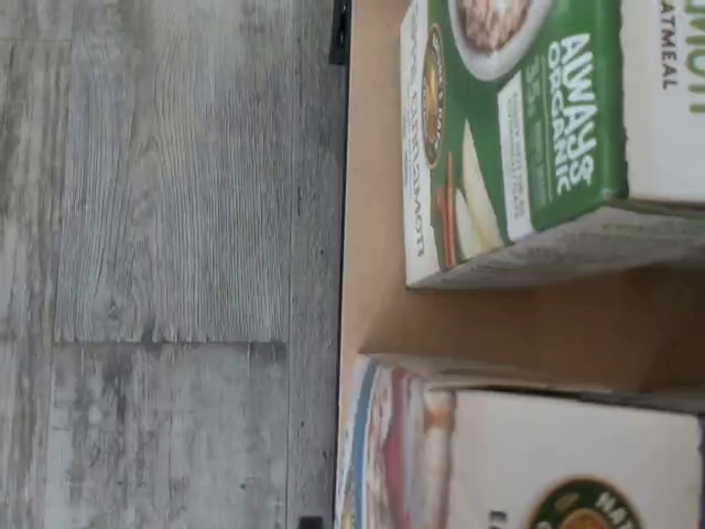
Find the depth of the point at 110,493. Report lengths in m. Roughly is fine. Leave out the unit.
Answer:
0.37
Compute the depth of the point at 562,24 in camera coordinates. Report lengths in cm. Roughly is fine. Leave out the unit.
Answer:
13
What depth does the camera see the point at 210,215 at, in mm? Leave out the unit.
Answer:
393
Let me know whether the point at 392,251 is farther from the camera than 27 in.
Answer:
no
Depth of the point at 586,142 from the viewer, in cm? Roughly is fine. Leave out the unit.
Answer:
12
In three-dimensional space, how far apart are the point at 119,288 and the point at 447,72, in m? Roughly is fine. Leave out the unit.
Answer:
0.25
